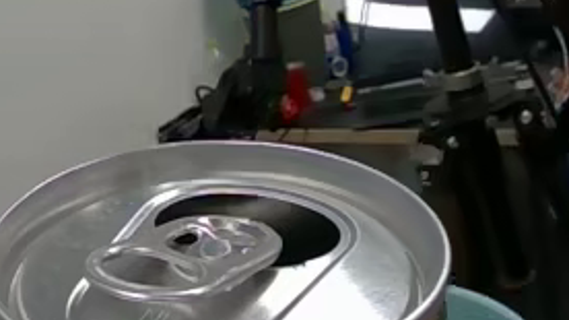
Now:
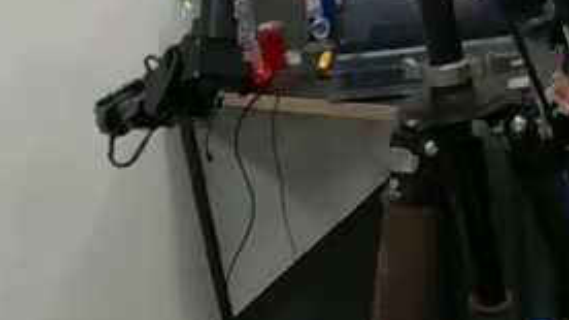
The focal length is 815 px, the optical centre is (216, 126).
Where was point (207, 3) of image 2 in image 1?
[255, 30]
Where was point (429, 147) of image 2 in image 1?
[451, 142]
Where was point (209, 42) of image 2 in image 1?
[258, 62]
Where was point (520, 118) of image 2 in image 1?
[527, 112]
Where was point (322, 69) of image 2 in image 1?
[345, 102]
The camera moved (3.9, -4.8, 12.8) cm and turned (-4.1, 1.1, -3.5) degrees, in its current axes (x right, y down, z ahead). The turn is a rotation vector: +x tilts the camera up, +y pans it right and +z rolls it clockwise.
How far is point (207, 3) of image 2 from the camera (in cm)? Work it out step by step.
In image 1: (255, 30)
Lens distortion: small
Without the rotation = (255, 30) rotated by (4.1, -1.1, 3.5) degrees = (247, -27)
Shift in x = 247 − 207 = 40 px
Pixels from centre = 247 − 216 = 31 px
Depth = (focal length × move right − pixels from centre × move ahead) ÷ shift = (815 × 3.9 − 31 × 12.8) ÷ 40 = (3178.5 − 396.8) ÷ 40 = 2781.7 ÷ 40 = 69.5 cm
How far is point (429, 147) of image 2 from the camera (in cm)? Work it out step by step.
In image 1: (451, 142)
Lens distortion: small
Without the rotation = (451, 142) rotated by (4.1, -1.1, 3.5) degrees = (435, 98)
Shift in y = 98 − 147 = -49 px
Pixels from centre = 98 − 126 = -28 px
Depth = (focal length × move down − pixels from centre × move ahead) ÷ shift = (815 × (-4.8) − (-28) × 12.8) ÷ (-49) = (-3912 − (-358.4)) ÷ (-49) = -3553.6 ÷ (-49) = 72.5 cm
